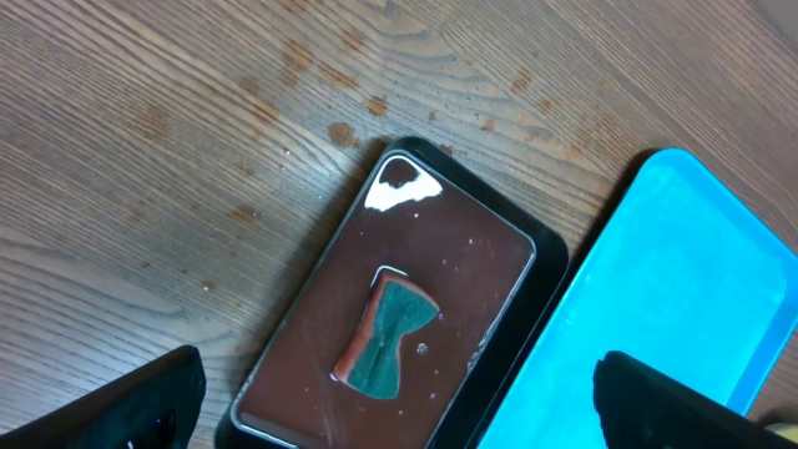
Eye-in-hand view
**Question:** The green-and-rust sponge closer than 400 mm to the fingertips? Answer yes or no.
**Answer:** yes

